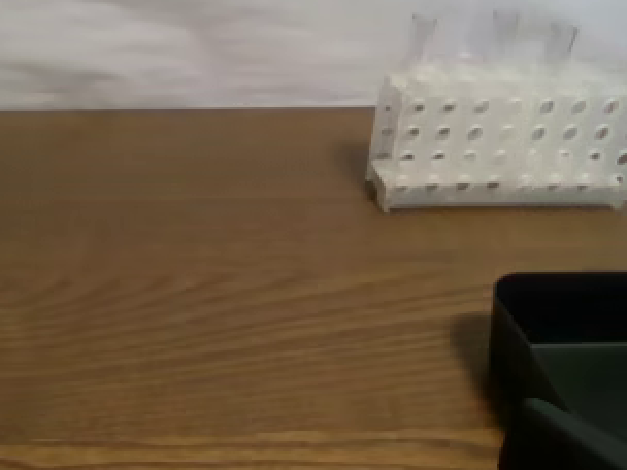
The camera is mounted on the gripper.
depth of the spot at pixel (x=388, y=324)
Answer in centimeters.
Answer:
Approximately 39.7 centimeters
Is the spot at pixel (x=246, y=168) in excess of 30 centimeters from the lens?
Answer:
Yes
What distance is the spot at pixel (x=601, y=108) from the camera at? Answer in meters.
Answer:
Approximately 0.489 meters
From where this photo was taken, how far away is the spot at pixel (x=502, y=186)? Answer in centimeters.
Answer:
Approximately 50.0 centimeters
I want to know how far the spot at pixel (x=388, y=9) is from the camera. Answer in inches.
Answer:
Approximately 24.1 inches
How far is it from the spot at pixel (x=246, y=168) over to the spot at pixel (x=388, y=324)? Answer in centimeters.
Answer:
Approximately 19.7 centimeters
